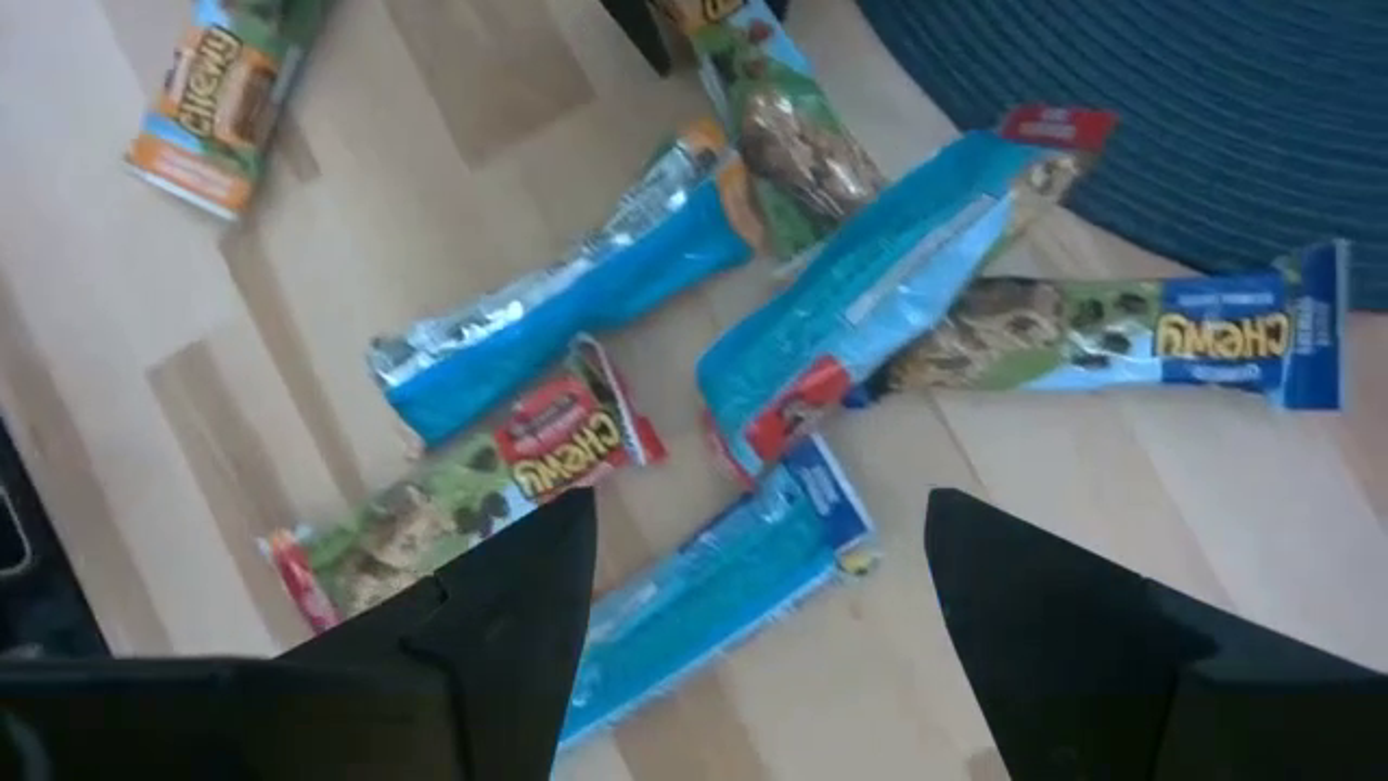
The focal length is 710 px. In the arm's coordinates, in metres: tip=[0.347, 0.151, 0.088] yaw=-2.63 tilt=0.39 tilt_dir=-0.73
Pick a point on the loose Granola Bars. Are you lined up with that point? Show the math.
Loose Granola Bars: at (868, 283)
Going straight down, the gripper lands at: (774, 470)
Error right in the image ≈ 0.023 m
Error up in the image ≈ 0.047 m
Image right, in the arm's axes = (cos(yaw), sin(yaw)) = (cos(-2.63), sin(-2.63)) = (-0.872, -0.490)
Image up, in the arm's axes = (-sin(yaw), cos(yaw)) = (0.490, -0.872)
Move = error right · image right + error up · image up = 0.023 · (-0.872, -0.490) + 0.047 · (0.490, -0.872) = (0.003, -0.052) m
Goal = tip + move = (0.347, 0.151) + (0.003, -0.052) = (0.350, 0.099) m
Distance to move = √(0.003² + (-0.052)²) = 0.052 m
Lined up (within 0.02 m)? 0.052 ≥ 0.02, so no
